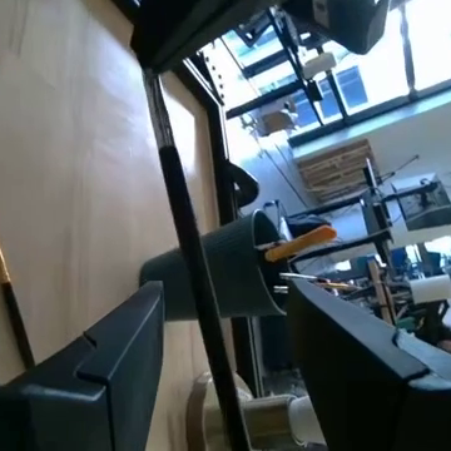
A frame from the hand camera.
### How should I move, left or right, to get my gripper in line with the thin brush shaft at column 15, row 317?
Left.

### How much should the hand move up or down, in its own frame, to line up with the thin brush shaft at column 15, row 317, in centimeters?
Down: 6.9 cm.

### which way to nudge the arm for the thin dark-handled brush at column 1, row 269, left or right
Left.

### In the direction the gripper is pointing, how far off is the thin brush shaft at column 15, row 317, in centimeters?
Approx. 9.2 cm.

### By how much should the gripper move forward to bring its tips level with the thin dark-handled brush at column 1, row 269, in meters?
Approx. 0.101 m.

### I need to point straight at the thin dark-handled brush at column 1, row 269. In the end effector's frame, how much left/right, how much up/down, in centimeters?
Left: 11.6 cm and down: 4.5 cm.

